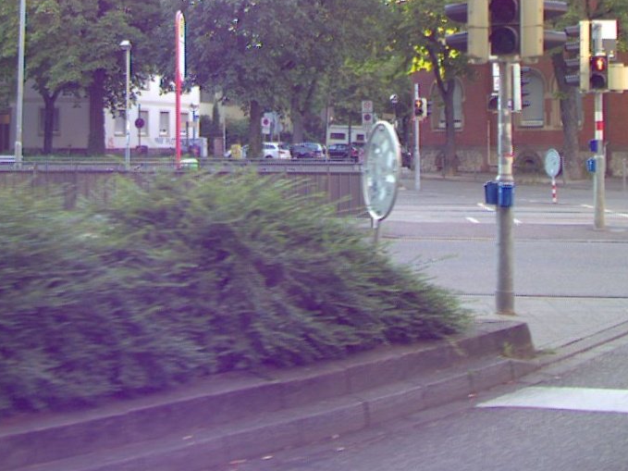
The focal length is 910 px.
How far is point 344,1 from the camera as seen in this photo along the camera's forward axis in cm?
3287

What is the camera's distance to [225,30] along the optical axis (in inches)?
1214

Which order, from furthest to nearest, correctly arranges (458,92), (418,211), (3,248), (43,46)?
(458,92)
(43,46)
(418,211)
(3,248)

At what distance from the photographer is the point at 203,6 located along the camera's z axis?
29.8 meters

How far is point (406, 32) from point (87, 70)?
14050mm

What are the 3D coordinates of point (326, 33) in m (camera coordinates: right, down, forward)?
(0.42, -7.12, 33.26)

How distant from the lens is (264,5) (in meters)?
29.8

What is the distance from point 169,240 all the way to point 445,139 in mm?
38300

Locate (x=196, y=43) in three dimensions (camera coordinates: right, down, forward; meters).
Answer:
(-4.06, -6.35, 30.82)

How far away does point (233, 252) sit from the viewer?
5570 millimetres

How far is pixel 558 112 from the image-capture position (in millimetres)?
37852

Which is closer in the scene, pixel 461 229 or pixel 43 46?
pixel 461 229

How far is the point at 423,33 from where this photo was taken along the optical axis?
41.5 m

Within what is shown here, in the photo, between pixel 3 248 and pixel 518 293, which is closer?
pixel 3 248

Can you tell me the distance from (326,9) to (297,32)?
2261 mm

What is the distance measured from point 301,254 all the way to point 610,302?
4.17m

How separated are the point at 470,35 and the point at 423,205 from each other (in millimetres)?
11099

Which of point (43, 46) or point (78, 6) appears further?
point (78, 6)

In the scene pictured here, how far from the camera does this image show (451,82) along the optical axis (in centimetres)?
4645

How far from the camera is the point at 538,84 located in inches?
1693

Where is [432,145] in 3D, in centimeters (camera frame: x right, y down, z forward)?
(586, -446, 4723)

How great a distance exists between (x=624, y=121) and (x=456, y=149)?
29.9 ft

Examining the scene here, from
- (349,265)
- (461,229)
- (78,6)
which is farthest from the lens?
(78,6)
